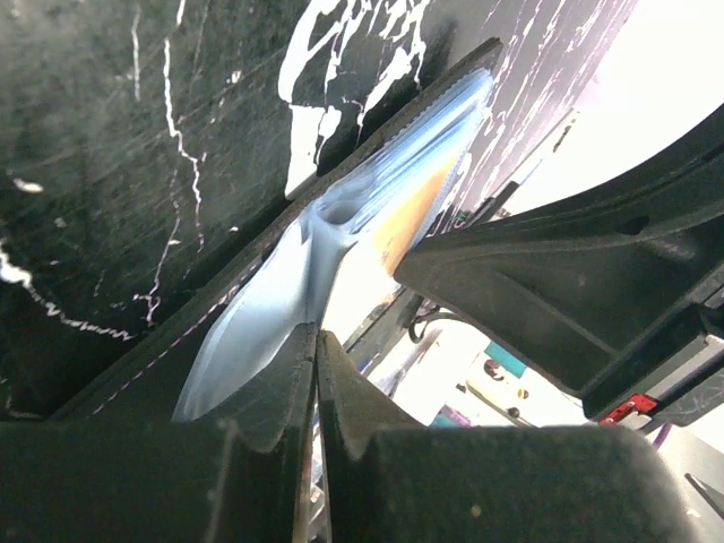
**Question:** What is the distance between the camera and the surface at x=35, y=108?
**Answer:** ~0.048 m

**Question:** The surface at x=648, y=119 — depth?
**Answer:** ~0.601 m

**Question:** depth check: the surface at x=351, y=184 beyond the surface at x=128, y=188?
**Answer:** yes

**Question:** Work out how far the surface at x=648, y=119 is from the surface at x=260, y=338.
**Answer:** ~0.632 m

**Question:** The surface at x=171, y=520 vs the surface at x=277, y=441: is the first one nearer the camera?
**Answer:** yes

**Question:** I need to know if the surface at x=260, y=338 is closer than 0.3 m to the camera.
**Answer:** yes

